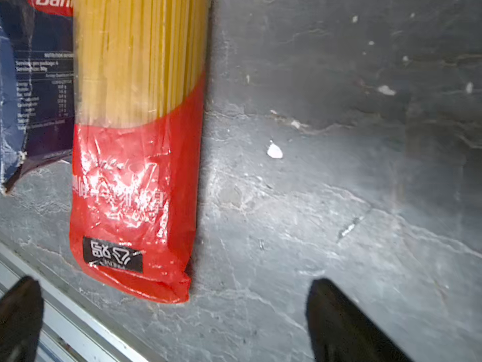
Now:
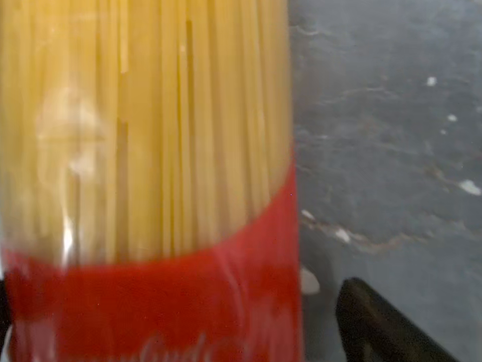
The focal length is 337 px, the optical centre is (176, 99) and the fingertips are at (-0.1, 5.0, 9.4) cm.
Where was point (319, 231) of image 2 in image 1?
[281, 122]
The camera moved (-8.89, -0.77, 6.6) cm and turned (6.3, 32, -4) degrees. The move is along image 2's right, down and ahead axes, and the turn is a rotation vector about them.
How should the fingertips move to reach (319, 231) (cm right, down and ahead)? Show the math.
In image 1: (281, 122)
Lens distortion: small
Corrected for the turn = (281, 122) rotated by (-6.3, -32, 4) degrees = (84, 161)
Disparity in x = 84 - 319 = -235 px
Pixels from centre = 84 - 176 = -92 px
Depth = (focal length × move right - pixels from centre × move ahead) / disparity = (337 × (-8.89) - (-92) × 6.6) / (-235) = (-2995.93 - (-607.2)) / (-235) = -2388.73 / (-235) = 10.2 cm
Right of the camera ≈ 4.3 cm
Down from the camera ≈ 3.8 cm
Offset = (right, down, depth) - fingertips = (4.3, 3.8, 10.2) - (-0.1, 5.0, 9.4) = (4.4, -1.2, 0.8) cm
Between the fingers? maybe
